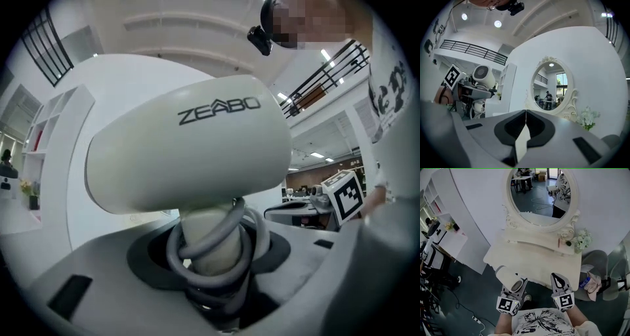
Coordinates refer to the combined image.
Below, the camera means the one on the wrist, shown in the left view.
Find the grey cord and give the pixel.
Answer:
(216, 244)

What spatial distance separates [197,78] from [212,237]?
1314mm

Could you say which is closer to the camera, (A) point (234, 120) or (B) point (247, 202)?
(A) point (234, 120)

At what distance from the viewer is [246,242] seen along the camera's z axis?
73 mm

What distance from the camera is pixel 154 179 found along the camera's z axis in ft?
0.203

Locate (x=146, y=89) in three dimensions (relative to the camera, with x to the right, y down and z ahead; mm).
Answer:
(-579, -719, 678)

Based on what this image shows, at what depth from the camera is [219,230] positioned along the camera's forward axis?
6.7 centimetres

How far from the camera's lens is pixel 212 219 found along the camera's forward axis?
0.241 ft

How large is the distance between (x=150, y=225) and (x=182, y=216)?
0.031 m

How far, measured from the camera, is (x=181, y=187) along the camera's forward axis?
65mm

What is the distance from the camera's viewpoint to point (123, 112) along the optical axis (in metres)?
0.587

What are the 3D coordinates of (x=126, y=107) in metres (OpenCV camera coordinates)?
(-0.676, -0.499, 0.602)

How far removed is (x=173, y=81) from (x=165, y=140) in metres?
1.140

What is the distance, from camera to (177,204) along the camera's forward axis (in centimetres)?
7.4

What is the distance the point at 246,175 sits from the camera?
63 millimetres

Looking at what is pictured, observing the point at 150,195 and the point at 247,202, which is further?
the point at 247,202

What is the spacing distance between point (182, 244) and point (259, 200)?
0.763 meters
